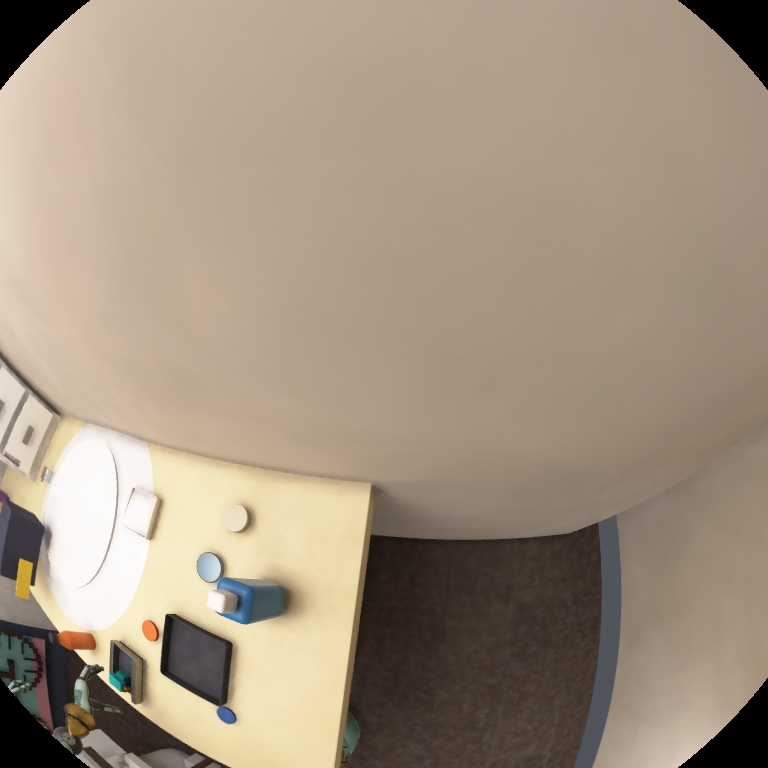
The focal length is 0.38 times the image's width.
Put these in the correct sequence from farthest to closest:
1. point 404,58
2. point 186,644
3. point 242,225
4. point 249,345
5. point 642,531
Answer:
point 642,531, point 186,644, point 249,345, point 242,225, point 404,58

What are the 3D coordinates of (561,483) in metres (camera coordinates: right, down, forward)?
(0.350, 0.196, 0.479)

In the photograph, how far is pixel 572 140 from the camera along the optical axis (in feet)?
0.289

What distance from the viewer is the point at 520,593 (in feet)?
3.333

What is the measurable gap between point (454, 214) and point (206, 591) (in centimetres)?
69.5

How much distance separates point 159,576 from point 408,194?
2.565ft

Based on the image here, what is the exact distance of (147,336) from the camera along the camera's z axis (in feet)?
0.816

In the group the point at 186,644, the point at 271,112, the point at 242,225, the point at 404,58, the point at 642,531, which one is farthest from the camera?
the point at 642,531

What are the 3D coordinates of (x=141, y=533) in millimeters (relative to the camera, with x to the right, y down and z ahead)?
(-577, 355, 457)

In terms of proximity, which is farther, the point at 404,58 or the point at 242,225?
the point at 242,225

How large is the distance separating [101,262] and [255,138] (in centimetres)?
20.7

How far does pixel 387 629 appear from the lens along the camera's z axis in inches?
38.71

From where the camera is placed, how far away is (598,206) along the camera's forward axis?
113 millimetres

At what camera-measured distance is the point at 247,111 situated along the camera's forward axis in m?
0.092

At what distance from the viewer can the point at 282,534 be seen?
1.583 ft

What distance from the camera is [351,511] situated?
507mm

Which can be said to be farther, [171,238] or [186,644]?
[186,644]

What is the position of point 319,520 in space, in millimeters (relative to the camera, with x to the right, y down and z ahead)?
(-121, 257, 499)

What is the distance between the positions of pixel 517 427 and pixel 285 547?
45.3 cm

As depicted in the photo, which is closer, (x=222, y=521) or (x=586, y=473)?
(x=586, y=473)

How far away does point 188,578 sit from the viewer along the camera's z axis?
0.414 m

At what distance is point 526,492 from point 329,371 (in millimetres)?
496

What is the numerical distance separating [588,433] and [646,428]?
4.23 inches
